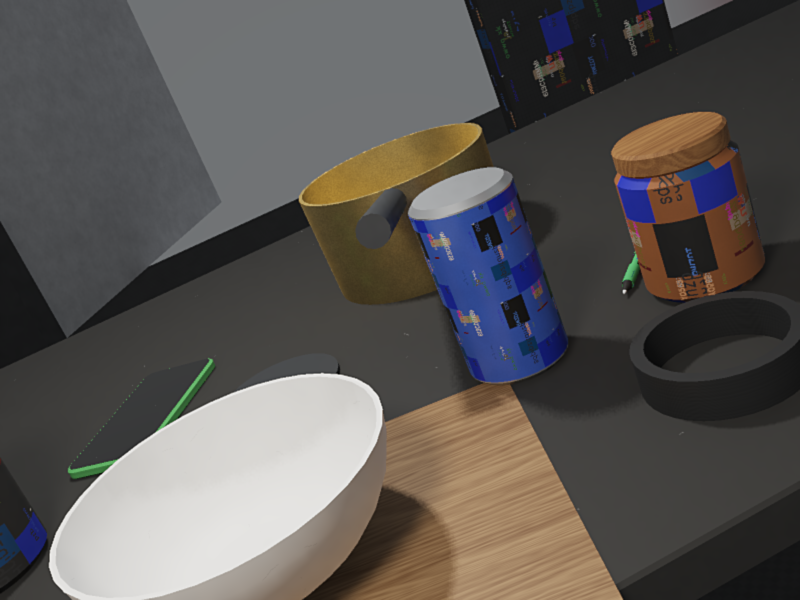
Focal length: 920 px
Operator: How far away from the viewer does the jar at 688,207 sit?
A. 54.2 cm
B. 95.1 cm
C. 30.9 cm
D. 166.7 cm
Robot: A
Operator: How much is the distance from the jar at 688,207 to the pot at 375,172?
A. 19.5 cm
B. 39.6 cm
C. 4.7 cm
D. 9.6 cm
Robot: B
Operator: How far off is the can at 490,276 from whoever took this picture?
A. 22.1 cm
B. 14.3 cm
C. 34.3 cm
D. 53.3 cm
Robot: D
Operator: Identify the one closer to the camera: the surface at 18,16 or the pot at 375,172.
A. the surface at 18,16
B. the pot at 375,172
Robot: B
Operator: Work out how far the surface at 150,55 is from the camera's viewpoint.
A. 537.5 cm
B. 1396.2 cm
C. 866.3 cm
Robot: A
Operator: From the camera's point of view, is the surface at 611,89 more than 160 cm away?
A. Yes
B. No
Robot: B
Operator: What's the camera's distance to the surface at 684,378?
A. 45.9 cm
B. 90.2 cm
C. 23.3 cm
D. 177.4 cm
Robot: A
